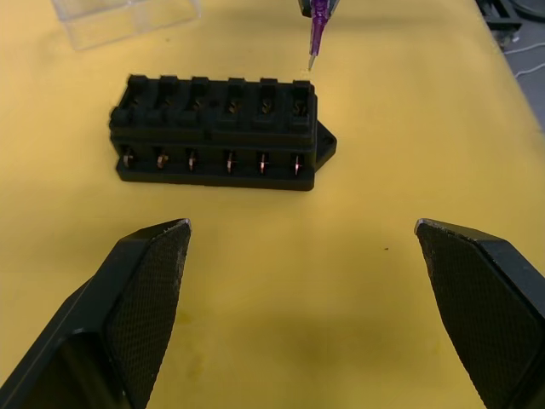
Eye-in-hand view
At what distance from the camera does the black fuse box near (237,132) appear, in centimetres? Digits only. 14.0
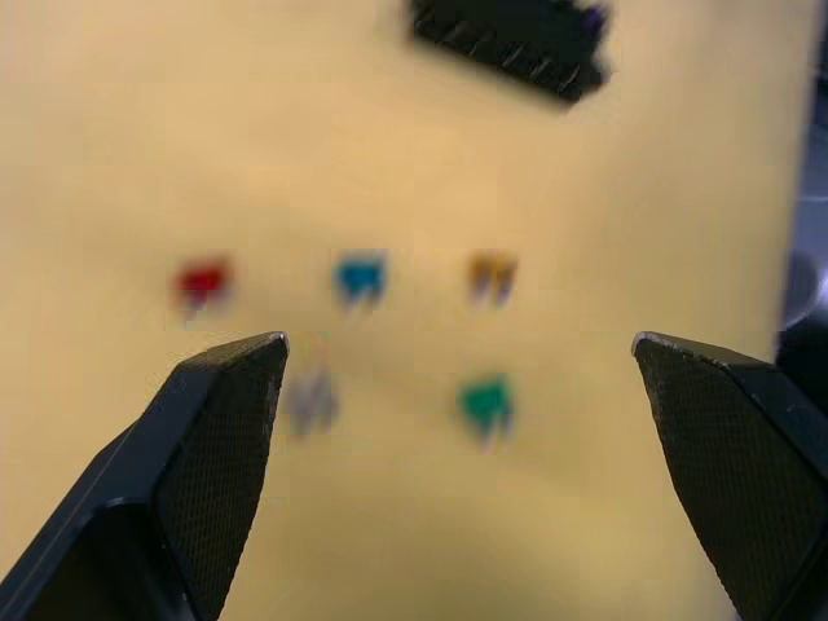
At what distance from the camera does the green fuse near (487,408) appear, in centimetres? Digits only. 18.3
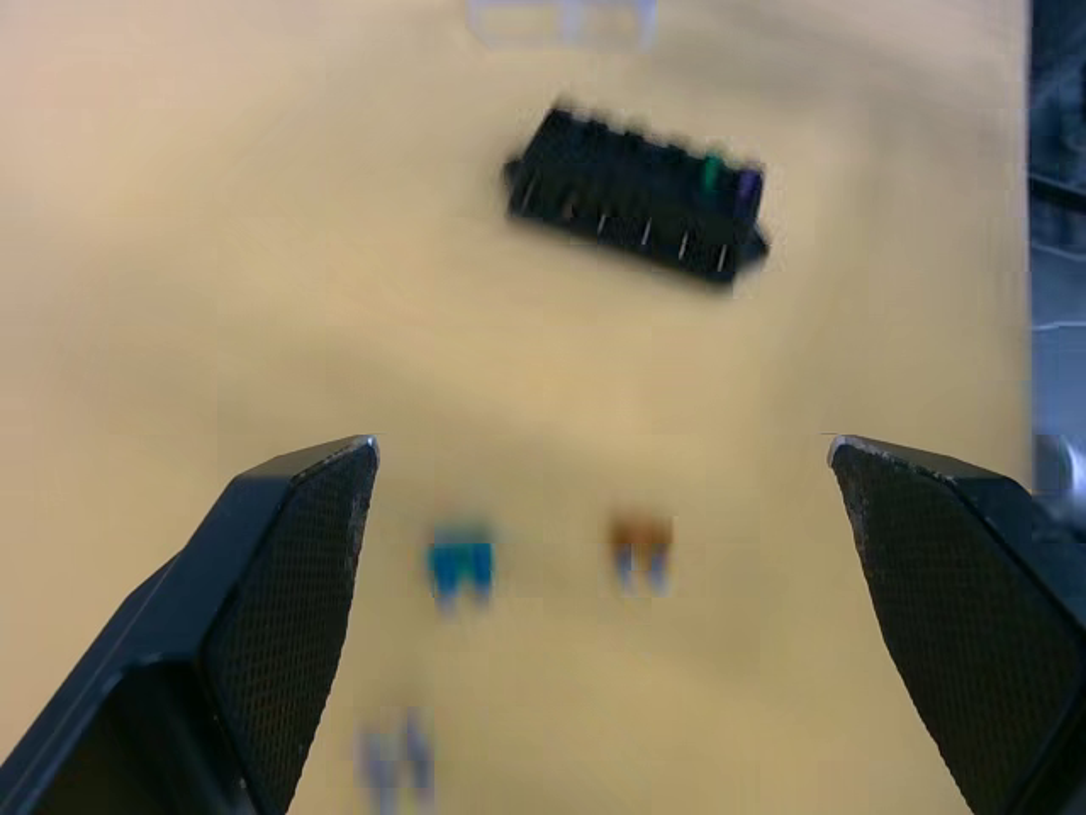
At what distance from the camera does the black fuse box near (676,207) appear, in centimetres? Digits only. 24.4
